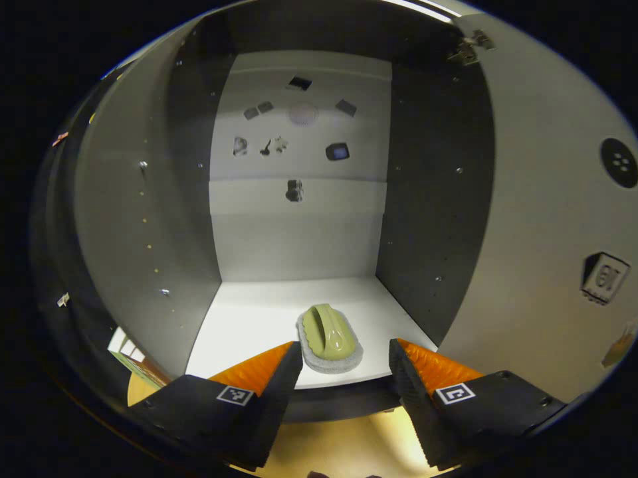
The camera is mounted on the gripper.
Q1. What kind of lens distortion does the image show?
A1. Strong fisheye curvature with dark corners

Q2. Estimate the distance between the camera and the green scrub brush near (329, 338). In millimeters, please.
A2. 234 millimetres.

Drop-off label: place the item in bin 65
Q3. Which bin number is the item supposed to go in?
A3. The item should go in bin 65.

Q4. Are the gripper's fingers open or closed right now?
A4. The gripper is open, with a clear gap between its two fingers.

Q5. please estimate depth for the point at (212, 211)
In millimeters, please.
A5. 389 millimetres.

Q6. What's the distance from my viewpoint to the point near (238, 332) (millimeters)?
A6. 289 millimetres.

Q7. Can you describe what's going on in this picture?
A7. A gripper with two dark fingers and orange patches is facing an open compartment with a white floor and dark side walls. A green object with a handle and a grey base sits on the floor near the front. Several small items or pictures appear on the pale back wall, and more are on the panels at the sides.

